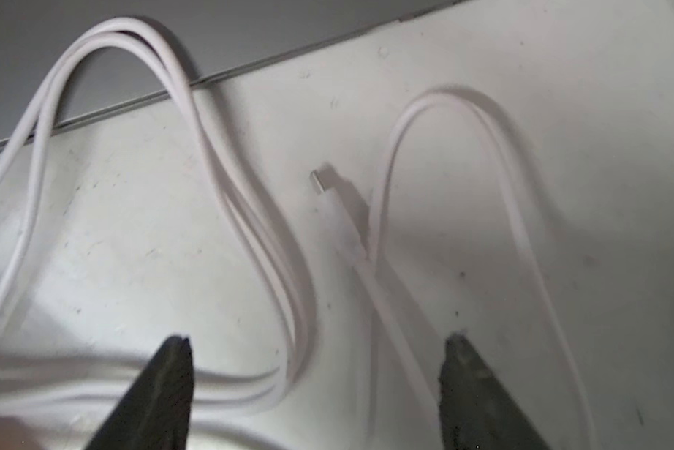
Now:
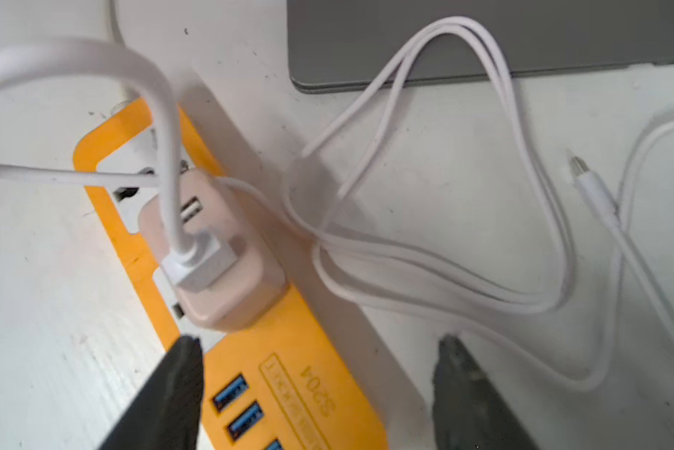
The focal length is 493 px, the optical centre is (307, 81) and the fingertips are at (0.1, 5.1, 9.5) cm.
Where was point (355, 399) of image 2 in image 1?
out of view
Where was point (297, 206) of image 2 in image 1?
out of view
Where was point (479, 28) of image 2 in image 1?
[146, 29]
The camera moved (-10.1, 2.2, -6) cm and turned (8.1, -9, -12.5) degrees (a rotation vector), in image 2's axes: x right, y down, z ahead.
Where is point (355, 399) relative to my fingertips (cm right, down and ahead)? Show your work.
In image 1: out of view, so can't triangulate
Estimated depth: about 16.4 cm
Right of the camera: about 1.6 cm
Down from the camera: about 9.9 cm
From the fingertips = (right, down, depth) - fingertips = (1.6, 9.9, 16.4) - (0.1, 5.1, 9.5) = (1.5, 4.8, 6.9) cm
Between the fingers? no
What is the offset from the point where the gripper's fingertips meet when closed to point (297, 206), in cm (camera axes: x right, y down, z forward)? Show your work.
In image 1: out of view, so can't triangulate
Estimated depth: about 22.0 cm
Right of the camera: about -0.4 cm
Down from the camera: about 5.2 cm
From the fingertips = (right, down, depth) - fingertips = (-0.4, 5.2, 22.0) - (0.1, 5.1, 9.5) = (-0.5, 0.1, 12.5) cm
Between the fingers? no
